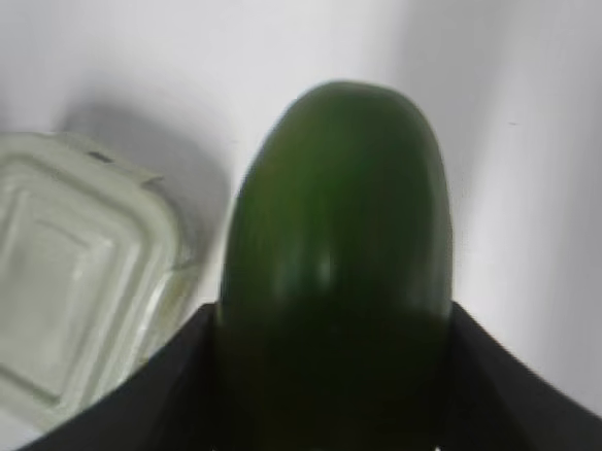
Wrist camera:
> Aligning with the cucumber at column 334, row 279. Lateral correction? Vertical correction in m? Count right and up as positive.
[0.001, 0.030]
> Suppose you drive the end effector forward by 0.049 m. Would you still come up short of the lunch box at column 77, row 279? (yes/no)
yes
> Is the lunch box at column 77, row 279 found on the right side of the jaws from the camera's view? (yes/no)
no
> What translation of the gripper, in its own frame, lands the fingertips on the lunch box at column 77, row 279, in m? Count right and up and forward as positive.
[-0.113, -0.045, 0.107]
